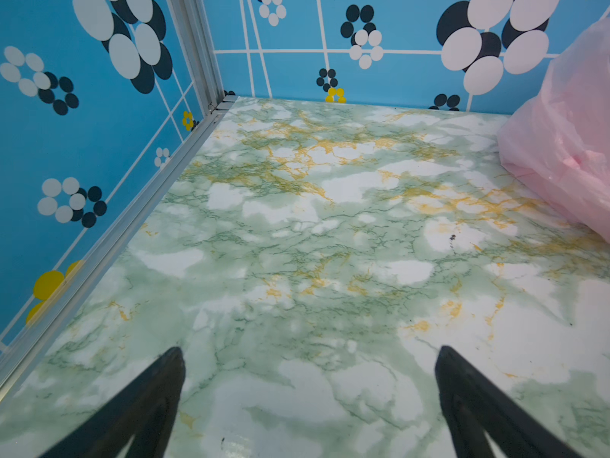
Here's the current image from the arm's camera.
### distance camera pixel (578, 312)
About 205 mm.

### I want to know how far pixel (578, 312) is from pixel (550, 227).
About 88 mm.

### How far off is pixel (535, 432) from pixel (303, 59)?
About 490 mm.

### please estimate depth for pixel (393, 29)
About 377 mm.

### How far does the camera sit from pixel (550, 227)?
About 257 mm.

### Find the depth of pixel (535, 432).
About 58 mm.

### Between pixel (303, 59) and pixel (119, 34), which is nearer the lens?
Pixel (119, 34).

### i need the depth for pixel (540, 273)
About 227 mm.

